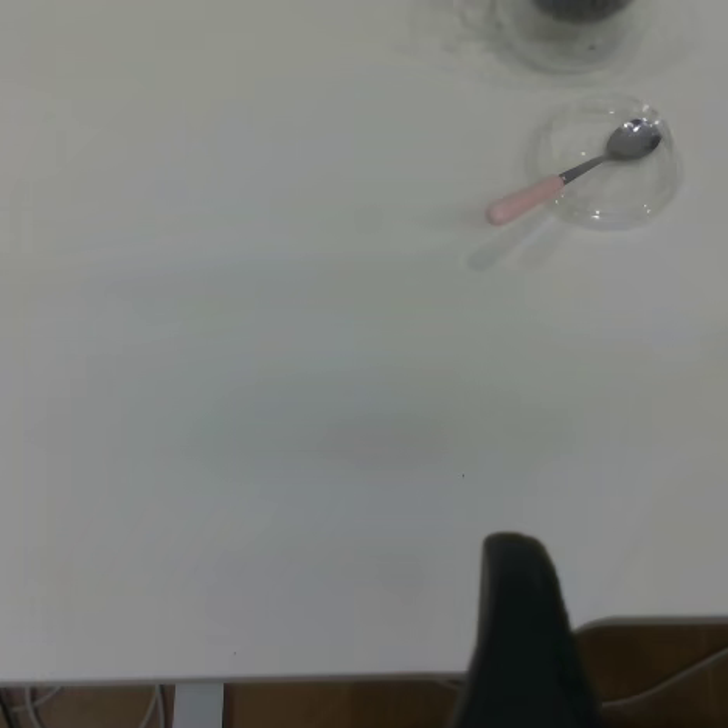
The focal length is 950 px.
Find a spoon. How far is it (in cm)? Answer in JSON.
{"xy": [635, 140], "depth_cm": 58.1}
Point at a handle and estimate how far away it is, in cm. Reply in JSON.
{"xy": [511, 208], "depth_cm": 56.4}
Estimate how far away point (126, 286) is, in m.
0.549
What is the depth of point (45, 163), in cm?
58.7
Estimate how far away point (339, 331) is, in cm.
53.4
